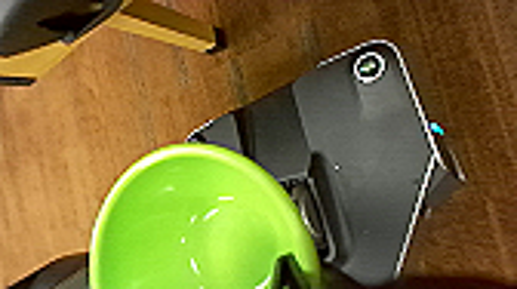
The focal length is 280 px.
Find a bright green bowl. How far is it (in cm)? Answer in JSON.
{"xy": [198, 225], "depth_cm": 16.9}
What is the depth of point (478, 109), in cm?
67.0
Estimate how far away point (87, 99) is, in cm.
186.0
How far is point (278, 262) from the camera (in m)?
0.127
